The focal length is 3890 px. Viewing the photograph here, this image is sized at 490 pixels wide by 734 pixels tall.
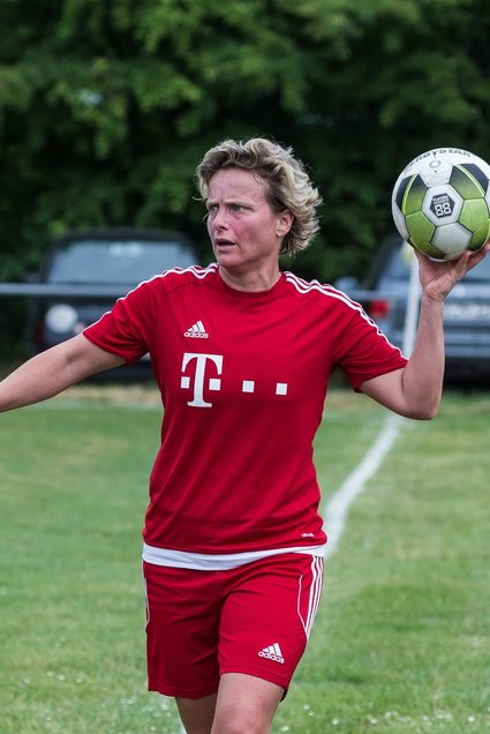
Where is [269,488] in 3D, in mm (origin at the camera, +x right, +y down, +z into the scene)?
(60, 303, 9694)

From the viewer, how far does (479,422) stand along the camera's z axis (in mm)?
37337

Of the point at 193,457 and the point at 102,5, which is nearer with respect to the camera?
the point at 193,457

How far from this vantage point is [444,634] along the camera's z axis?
17711 mm

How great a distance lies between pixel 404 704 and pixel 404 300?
2504 cm

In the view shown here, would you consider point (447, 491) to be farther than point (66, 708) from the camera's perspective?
Yes

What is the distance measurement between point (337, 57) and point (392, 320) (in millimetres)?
9248

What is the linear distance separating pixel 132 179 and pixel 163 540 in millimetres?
40208

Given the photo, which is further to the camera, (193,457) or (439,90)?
(439,90)

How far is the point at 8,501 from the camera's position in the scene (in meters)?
26.0

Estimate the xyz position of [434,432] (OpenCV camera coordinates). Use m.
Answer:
(1.76, 0.61, 36.15)

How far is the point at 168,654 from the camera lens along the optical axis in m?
9.77

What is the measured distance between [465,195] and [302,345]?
30.2 inches

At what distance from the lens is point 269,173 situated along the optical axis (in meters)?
9.84

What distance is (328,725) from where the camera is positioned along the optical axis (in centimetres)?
1431

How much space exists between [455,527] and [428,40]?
1012 inches

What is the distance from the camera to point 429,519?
25.1 meters

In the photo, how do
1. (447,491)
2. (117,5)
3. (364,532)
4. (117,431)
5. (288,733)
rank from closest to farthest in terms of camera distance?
(288,733) < (364,532) < (447,491) < (117,431) < (117,5)

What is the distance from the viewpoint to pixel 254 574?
9.61 metres

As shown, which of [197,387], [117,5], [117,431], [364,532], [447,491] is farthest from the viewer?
[117,5]

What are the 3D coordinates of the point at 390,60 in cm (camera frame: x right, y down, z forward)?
(183, -385, 4899)

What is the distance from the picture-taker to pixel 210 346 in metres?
9.64

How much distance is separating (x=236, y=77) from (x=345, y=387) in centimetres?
453
